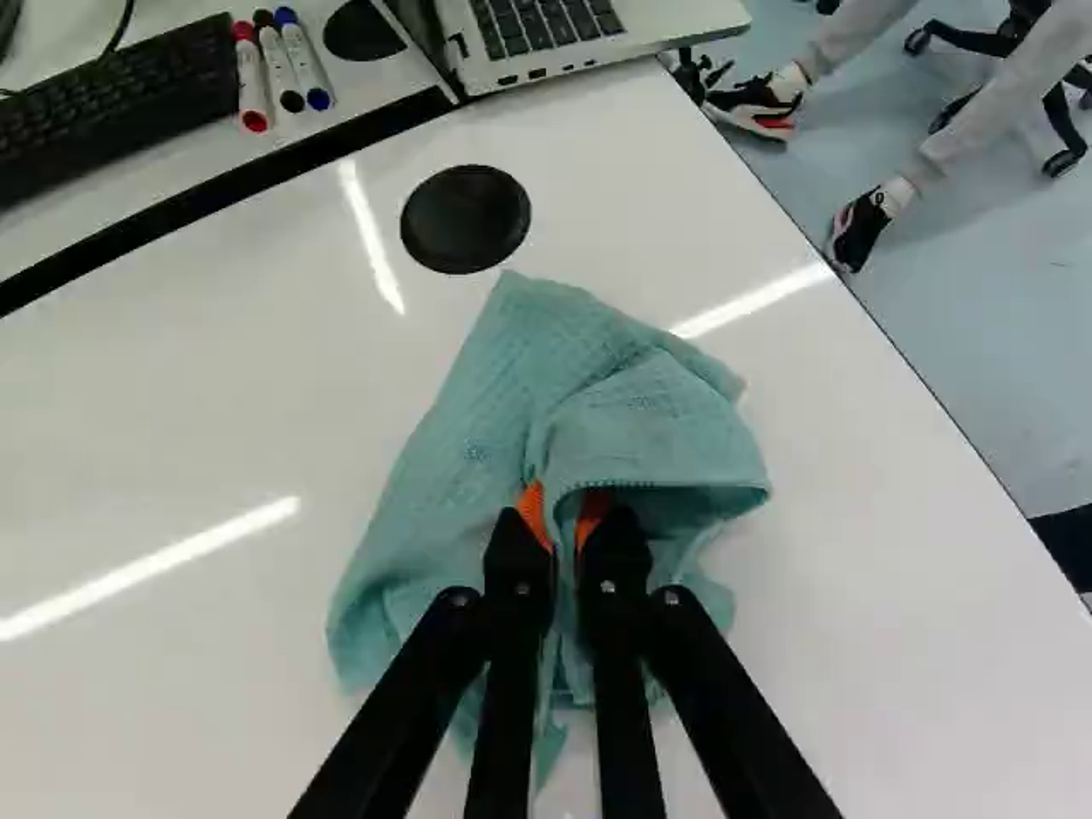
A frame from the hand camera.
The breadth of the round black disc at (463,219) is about 9.0 cm.
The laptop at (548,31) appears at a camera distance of 30.1 cm.
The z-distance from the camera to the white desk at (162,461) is 23.7 cm.
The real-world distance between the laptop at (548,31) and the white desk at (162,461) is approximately 39.5 cm.
